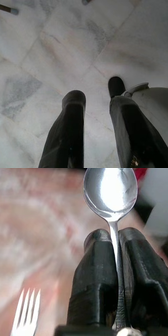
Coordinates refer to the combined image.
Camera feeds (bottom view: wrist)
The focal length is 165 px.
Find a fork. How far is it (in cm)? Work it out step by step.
Pixel: (25, 314)
Edges: (16, 310), (38, 315)
Span in the image = sqrt((38 - 16)^2 + (315 - 310)^2) = 23 px
Real span: about 2.8 cm
Distance = focal length * real span / span in the image = 165 * 2.8 / 23 = 20.1 cm
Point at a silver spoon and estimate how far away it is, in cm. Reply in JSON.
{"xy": [110, 181], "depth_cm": 11.9}
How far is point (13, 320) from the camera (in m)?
0.189
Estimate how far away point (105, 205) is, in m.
0.118
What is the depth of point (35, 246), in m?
0.304
